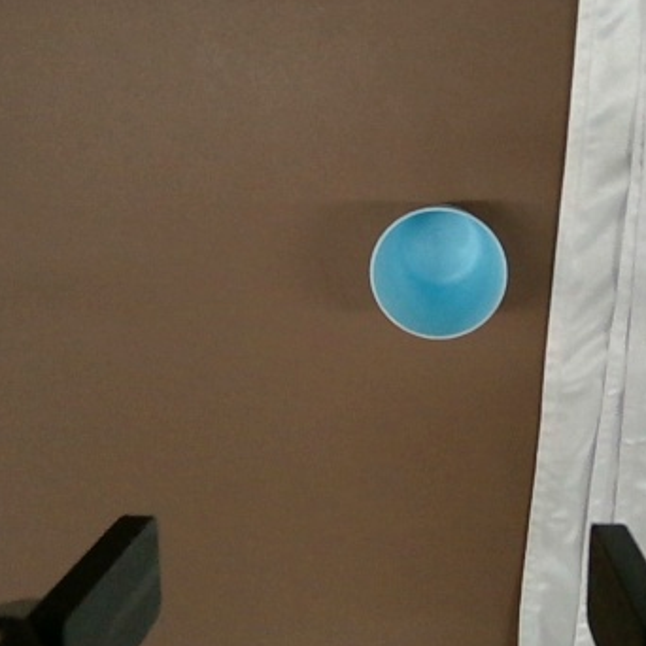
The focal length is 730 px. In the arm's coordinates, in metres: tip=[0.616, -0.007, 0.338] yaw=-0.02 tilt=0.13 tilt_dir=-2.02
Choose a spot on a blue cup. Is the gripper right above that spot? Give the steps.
Blue cup: at (439, 267)
Spot straight below the gripper: (433, 268)
Error right in the image ≈ 0.004 m
Error up in the image ≈ 0.000 m
Image right, in the arm's axes = (cos(yaw), sin(yaw)) = (cos(-0.02), sin(-0.02)) = (1.000, -0.020)
Image up, in the arm's axes = (-sin(yaw), cos(yaw)) = (0.020, 1.000)
Move = error right × image right + error up × image up = 0.004 × (1.000, -0.020) + 0.000 × (0.020, 1.000) = (0.004, 0.000) m
New position = tip + move = (0.616, -0.007) + (0.004, 0.000) = (0.620, -0.007) m
Length of the move = √(0.004² + 0.000²) = 0.004 m
Lined up (within 0.02 m)? 0.004 < 0.02, so yes
